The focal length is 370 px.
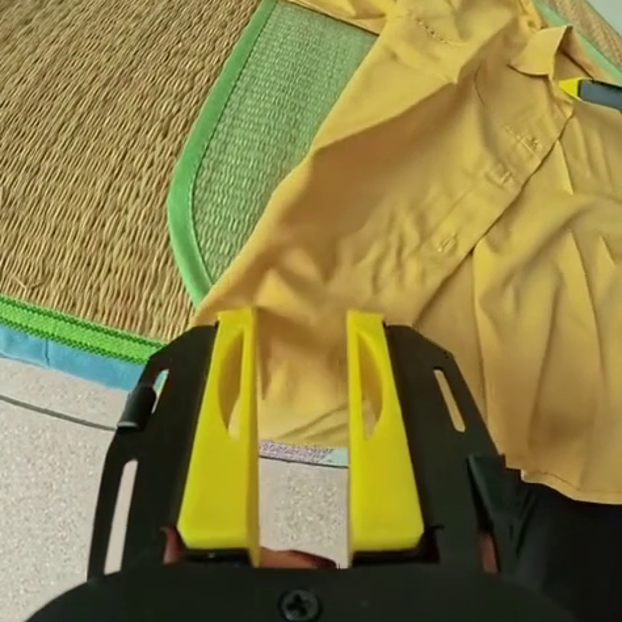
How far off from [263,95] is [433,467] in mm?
272

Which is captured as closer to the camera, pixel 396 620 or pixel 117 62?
pixel 396 620

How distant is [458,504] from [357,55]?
349mm

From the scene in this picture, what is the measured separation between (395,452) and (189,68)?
0.296 metres

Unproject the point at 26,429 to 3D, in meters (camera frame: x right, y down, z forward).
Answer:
(-0.673, 0.274, 0.691)

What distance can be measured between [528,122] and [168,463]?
0.434 m

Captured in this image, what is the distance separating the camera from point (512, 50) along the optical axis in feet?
1.141

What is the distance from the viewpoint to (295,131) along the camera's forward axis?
0.252 m

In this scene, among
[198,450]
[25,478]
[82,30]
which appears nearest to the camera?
[198,450]

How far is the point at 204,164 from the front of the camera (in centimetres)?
22.8

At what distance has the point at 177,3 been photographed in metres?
0.254

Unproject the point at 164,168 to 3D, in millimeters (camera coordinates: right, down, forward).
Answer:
(-96, -95, 223)

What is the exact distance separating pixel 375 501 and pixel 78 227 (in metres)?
0.224

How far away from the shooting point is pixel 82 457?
2.358 feet

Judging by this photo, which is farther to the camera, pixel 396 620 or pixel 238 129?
pixel 238 129

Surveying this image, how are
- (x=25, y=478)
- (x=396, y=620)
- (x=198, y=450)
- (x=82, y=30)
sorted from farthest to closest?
(x=25, y=478) > (x=82, y=30) > (x=198, y=450) > (x=396, y=620)

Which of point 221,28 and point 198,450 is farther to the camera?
point 221,28

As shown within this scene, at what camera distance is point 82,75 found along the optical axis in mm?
218

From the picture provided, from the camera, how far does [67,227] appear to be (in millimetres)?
197

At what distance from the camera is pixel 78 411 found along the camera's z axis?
2.409 ft

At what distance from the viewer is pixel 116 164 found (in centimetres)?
21.3

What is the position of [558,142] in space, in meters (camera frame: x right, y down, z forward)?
(0.272, -0.187, 0.332)
